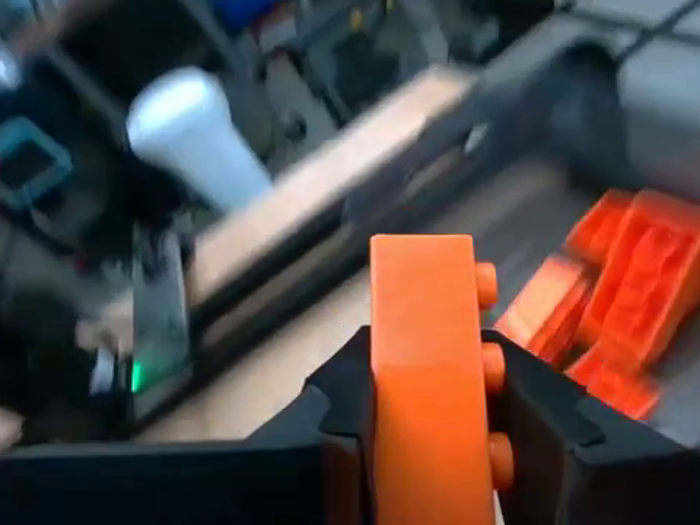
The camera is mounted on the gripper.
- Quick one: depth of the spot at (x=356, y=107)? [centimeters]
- 199.8 cm, roughly.
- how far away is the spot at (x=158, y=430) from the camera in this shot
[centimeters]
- 35.6 cm or so.
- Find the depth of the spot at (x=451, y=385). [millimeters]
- 81 mm or so.
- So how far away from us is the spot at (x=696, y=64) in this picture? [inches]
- 56.2 in from the camera.
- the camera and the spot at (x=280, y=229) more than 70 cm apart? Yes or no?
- No.
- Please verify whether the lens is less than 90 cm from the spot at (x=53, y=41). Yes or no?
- No.
